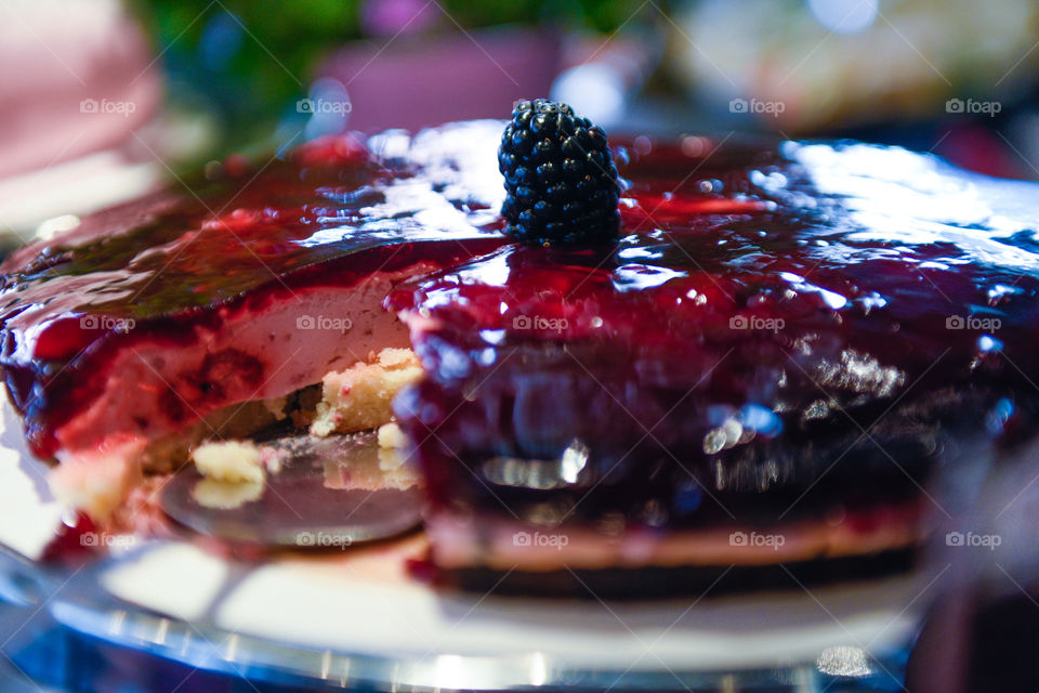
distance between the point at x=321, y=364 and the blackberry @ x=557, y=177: 6 cm.
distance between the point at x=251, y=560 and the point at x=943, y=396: 10 cm.
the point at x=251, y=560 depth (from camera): 16 cm.
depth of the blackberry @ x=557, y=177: 18 cm.
